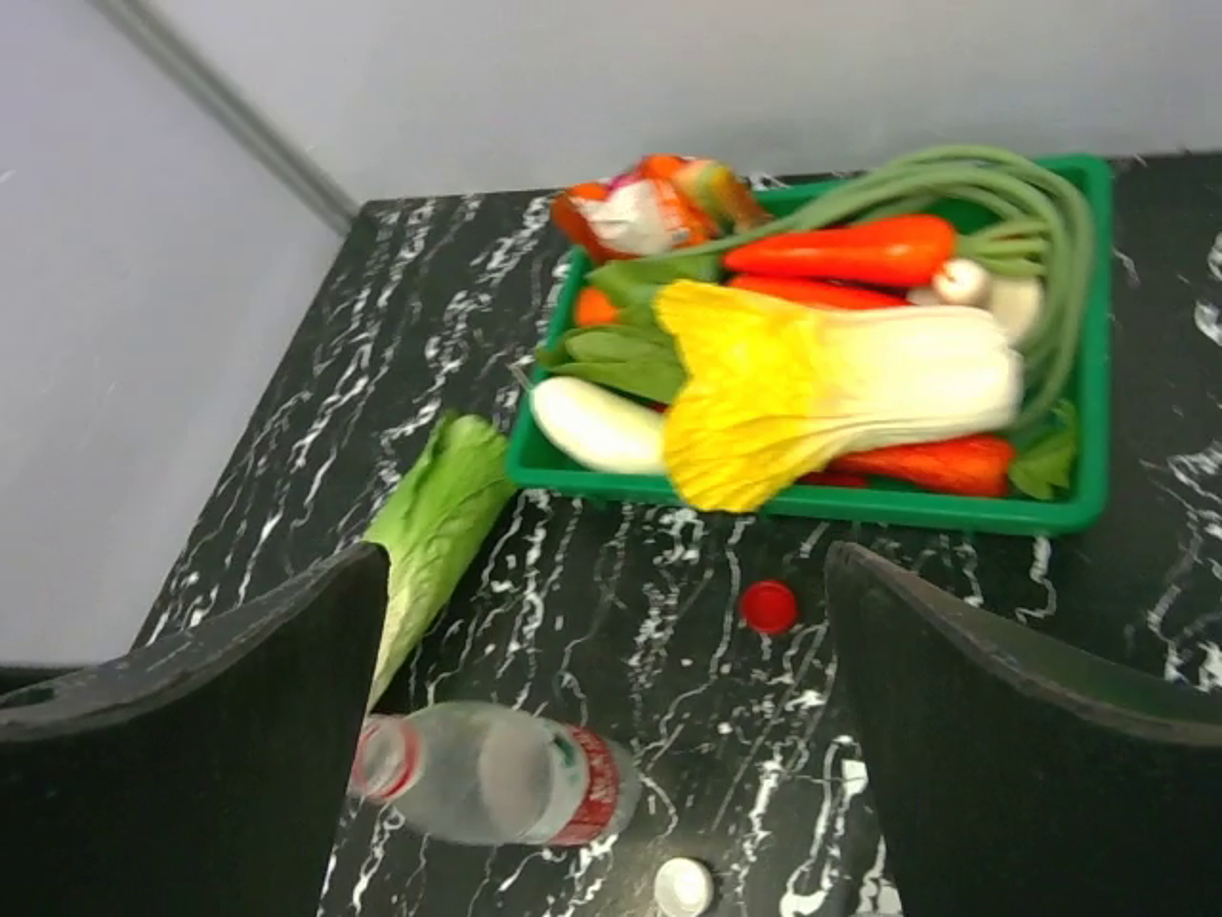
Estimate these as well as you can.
[request] Measured from the camera, what are the coordinates of the cabbage along x right, y down, z forward? Please use centimeters.
[reply] (-12.5, 2.6, 54.9)
[request] Tell me the x, y and z of the red label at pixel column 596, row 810 as seen from the camera, in centimeters, with x right, y down, z forward.
[reply] (-1.2, 18.7, 40.6)
